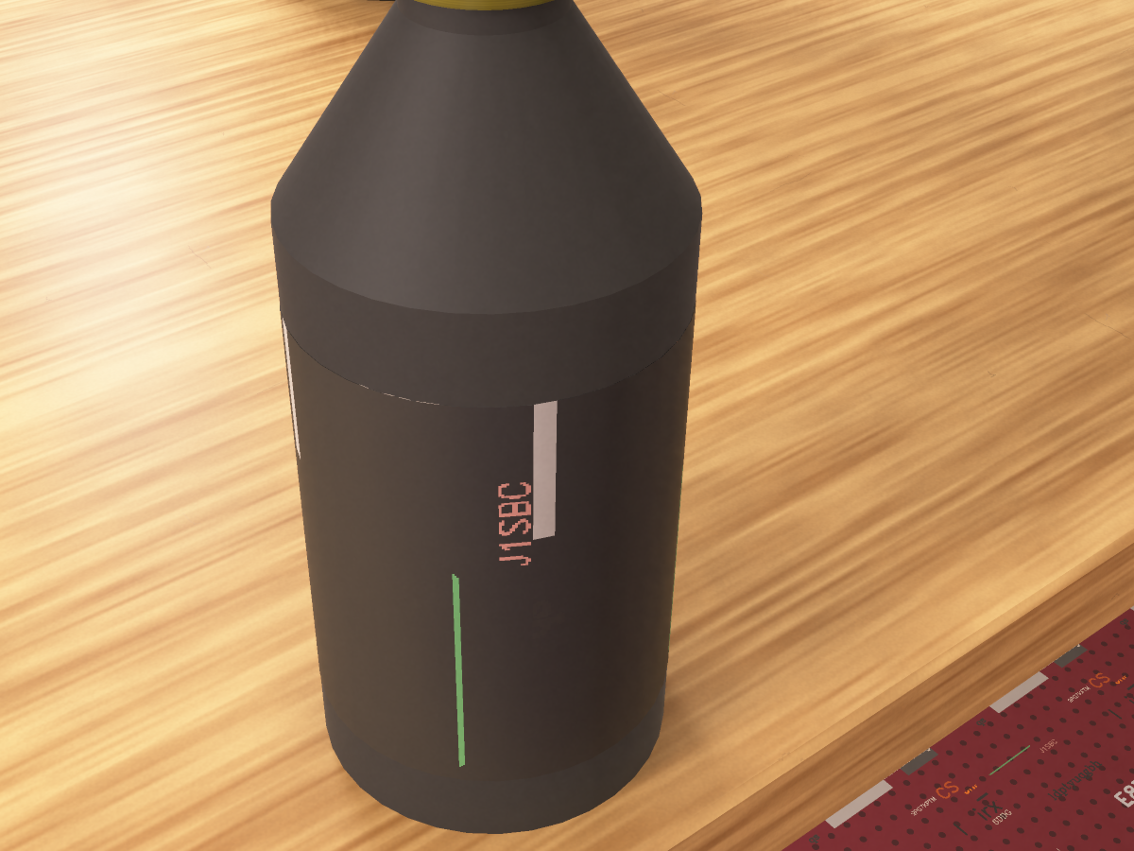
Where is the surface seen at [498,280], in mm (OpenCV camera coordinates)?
(-10, -21, 223)

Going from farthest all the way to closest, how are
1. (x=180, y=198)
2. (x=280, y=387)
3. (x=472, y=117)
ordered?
1. (x=180, y=198)
2. (x=280, y=387)
3. (x=472, y=117)

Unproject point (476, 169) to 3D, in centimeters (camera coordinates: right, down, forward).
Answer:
(-1.3, -3.7, 22.2)

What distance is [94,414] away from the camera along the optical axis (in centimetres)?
39.7

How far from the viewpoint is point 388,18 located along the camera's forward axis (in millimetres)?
231

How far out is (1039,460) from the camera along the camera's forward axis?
38.8 cm

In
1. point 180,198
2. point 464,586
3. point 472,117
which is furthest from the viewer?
point 180,198

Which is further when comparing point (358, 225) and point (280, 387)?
point (280, 387)

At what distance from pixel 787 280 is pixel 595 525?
218 mm

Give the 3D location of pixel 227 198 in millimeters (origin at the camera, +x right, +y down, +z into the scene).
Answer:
(-107, -71, 489)

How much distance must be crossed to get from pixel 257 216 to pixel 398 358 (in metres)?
0.27

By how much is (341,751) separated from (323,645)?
25mm

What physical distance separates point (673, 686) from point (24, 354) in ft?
0.68

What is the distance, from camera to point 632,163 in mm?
233

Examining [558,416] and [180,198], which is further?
[180,198]

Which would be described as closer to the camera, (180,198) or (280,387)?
(280,387)

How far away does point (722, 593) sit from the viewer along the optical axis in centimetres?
34.7

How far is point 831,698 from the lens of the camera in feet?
1.06

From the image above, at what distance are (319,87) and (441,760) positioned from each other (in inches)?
13.20

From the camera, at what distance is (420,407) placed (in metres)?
0.23

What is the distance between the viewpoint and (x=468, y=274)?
0.733 ft

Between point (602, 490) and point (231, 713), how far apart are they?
110 mm

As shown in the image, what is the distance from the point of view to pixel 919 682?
0.33 metres
